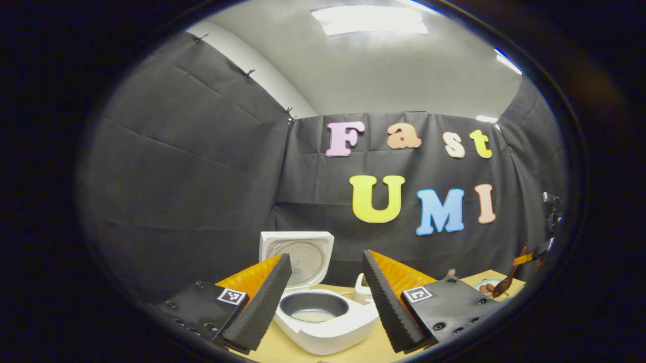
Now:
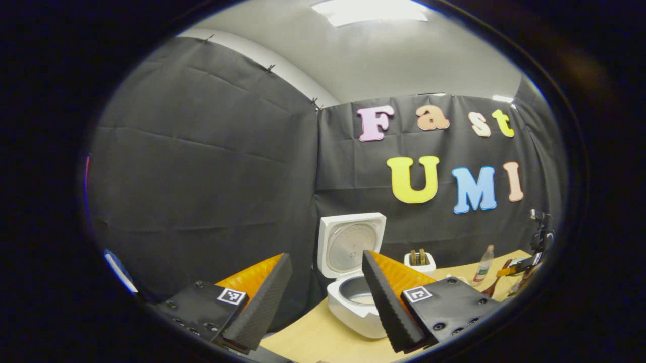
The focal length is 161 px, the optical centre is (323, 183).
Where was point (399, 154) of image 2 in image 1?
[364, 171]
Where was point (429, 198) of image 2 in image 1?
[390, 219]
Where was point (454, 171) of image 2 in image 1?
[419, 192]
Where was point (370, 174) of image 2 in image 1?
[331, 190]
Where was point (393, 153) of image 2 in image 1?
[358, 170]
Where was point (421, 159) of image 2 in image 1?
[385, 178]
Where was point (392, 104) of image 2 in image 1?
[365, 120]
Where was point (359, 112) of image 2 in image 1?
[330, 126]
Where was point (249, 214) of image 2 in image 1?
[205, 220]
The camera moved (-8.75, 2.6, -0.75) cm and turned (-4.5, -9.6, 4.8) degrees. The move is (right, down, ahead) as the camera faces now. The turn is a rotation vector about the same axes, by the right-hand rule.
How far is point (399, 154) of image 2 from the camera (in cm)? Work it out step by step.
Match in image 1: (364, 171)
Lens distortion: too large to triangulate
Depth ≈ 99.7 cm
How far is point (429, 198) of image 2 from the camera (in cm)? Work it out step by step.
Match in image 1: (390, 219)
Lens distortion: too large to triangulate
Depth ≈ 84.1 cm
